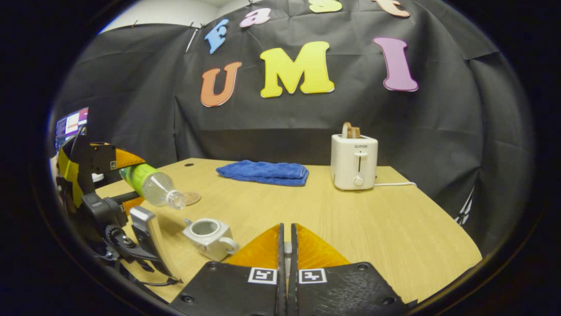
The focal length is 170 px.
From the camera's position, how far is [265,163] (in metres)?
0.693

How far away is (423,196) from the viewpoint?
1.018 feet

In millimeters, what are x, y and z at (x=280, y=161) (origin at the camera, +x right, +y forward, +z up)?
(-1, 767, -18)

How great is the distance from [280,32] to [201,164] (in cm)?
92.5

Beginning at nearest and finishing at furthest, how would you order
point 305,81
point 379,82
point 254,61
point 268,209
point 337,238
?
point 337,238 → point 268,209 → point 379,82 → point 305,81 → point 254,61

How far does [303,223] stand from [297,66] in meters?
0.704

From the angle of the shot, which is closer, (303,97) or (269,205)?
(269,205)

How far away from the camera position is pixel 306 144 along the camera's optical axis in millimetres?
694

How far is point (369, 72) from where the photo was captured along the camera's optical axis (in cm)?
49.0

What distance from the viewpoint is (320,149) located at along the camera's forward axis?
675 millimetres

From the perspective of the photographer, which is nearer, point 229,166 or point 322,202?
point 322,202

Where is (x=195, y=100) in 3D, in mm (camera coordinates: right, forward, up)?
(-575, 906, 424)

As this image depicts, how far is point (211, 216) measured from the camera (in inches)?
13.01

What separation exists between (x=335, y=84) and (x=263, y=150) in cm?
48.2

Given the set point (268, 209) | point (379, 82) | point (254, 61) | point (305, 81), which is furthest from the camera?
point (254, 61)

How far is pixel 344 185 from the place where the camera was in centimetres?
43.3

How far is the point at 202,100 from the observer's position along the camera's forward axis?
88.6 centimetres

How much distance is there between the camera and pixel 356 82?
0.531 metres

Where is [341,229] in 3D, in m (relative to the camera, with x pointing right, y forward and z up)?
(0.114, 0.265, -0.156)

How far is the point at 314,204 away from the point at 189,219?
1.002 ft

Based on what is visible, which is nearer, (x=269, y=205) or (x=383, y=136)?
(x=269, y=205)

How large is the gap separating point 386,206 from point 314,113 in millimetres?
495

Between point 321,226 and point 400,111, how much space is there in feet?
1.873
